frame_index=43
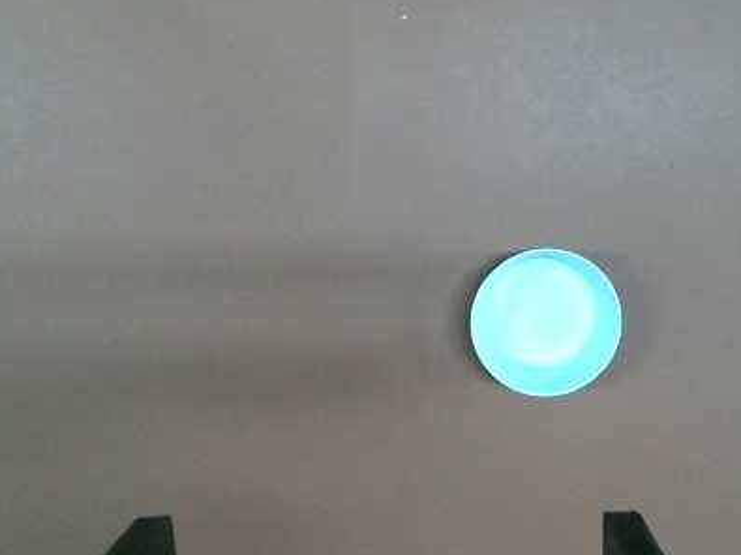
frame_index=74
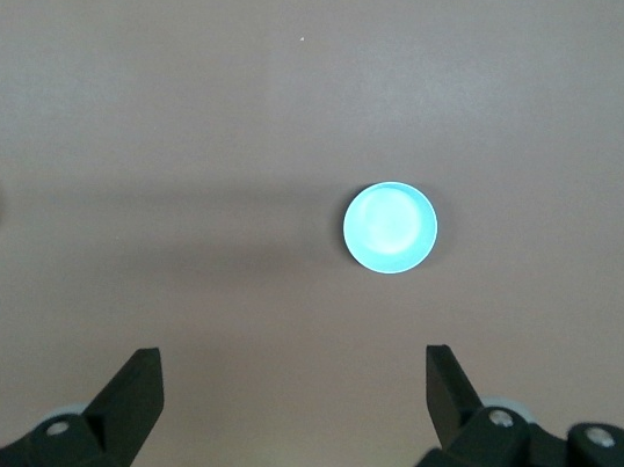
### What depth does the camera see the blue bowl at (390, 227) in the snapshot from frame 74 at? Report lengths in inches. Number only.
24.1

